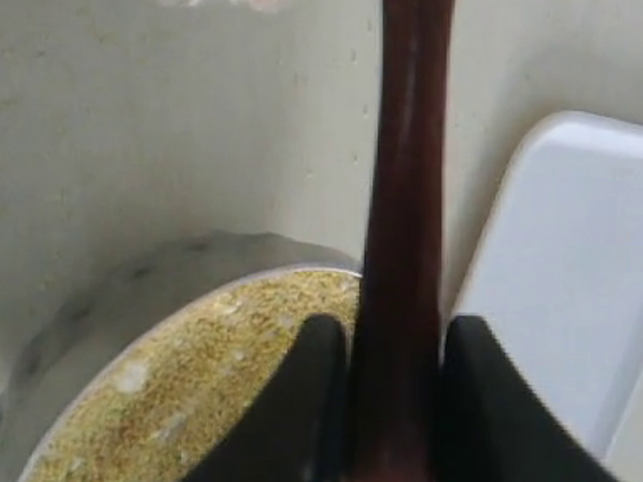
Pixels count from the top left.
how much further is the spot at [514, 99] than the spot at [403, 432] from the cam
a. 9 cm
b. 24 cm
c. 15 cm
b
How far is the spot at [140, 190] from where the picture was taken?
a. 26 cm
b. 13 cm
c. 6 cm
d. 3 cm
a
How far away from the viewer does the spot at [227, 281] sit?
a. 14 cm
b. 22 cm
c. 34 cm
b
